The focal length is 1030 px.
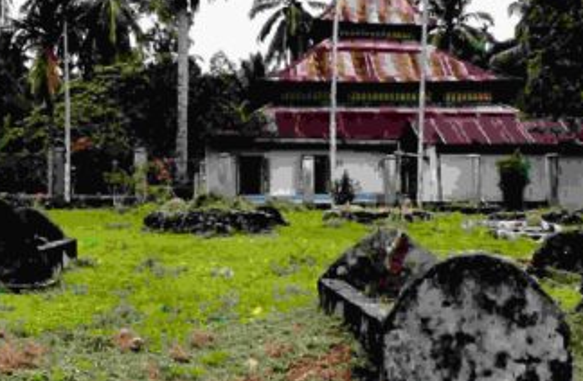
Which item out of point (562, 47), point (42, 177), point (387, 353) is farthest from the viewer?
point (42, 177)

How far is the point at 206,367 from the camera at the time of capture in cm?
790

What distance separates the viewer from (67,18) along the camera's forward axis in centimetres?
3560

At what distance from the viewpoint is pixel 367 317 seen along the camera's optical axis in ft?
26.5

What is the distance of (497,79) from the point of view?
1522 inches

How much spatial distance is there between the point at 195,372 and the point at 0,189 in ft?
113

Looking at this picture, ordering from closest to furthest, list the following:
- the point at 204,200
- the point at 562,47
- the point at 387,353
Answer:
the point at 387,353
the point at 204,200
the point at 562,47

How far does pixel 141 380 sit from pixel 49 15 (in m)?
31.0

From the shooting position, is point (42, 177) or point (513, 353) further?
point (42, 177)

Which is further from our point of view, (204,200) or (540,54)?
(540,54)

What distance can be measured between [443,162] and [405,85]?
3810 mm

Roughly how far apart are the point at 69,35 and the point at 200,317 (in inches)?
1215

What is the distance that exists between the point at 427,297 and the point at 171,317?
3.70 m

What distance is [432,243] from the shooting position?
18.5 meters

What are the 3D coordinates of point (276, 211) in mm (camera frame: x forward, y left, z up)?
(24541, 380, -485)

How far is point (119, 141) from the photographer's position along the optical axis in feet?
121

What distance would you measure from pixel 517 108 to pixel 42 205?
61.2 ft

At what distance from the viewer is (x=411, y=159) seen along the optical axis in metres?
36.3

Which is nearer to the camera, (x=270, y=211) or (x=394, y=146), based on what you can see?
(x=270, y=211)

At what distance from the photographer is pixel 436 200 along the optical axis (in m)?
34.3

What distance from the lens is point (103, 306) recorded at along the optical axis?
10696 millimetres

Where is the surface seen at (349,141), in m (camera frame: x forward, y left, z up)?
(35.64, -1.98, 1.72)

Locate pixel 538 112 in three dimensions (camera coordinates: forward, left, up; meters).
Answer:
(35.07, -8.19, 2.64)
